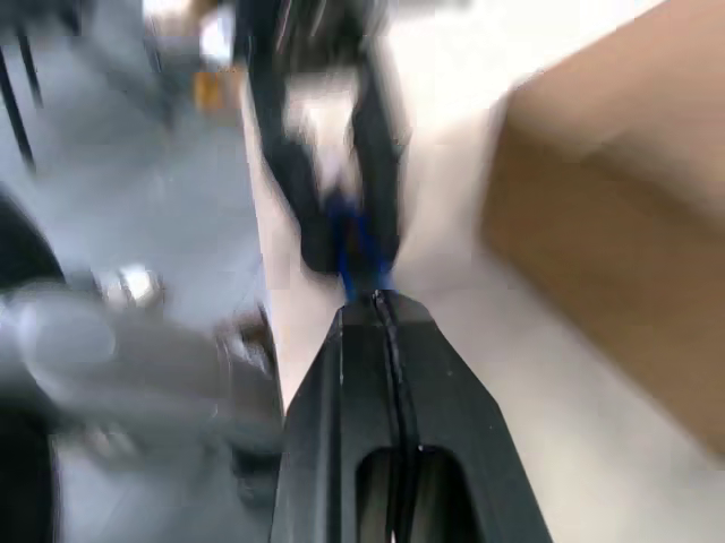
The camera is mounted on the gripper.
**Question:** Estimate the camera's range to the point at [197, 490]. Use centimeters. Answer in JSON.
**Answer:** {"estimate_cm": 83.4}

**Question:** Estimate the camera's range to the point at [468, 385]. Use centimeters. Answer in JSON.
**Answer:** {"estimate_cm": 6.6}

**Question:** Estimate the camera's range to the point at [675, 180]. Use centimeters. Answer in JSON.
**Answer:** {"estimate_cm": 10.5}

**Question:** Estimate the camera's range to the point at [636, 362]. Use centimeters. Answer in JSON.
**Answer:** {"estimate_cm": 13.5}

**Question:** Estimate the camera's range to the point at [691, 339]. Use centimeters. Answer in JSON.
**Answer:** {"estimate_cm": 11.4}

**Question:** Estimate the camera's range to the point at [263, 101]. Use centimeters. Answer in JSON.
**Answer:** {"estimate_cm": 15.2}

